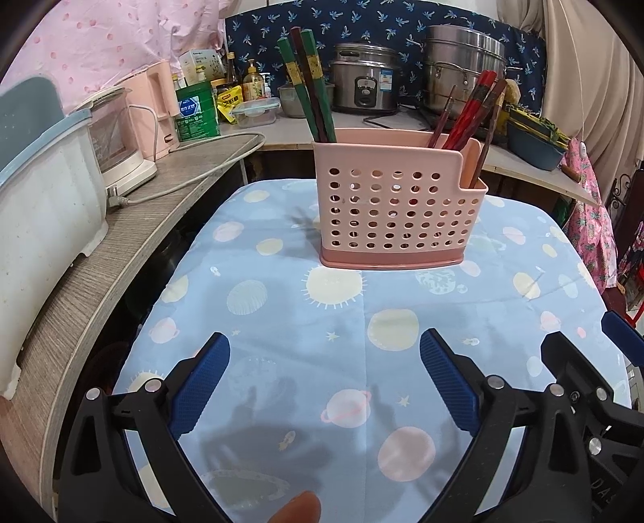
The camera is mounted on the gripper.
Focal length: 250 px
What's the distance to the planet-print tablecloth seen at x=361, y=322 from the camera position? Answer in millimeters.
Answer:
235 millimeters
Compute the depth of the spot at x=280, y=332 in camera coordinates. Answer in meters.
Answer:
0.231 meters
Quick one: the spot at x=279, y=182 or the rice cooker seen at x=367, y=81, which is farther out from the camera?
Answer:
The rice cooker seen at x=367, y=81
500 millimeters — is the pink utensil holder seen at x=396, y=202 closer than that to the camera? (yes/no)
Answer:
Yes
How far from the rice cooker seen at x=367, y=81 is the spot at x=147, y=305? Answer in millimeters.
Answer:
867 millimeters
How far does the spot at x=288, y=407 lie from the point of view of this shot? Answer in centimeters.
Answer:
17.9 centimeters
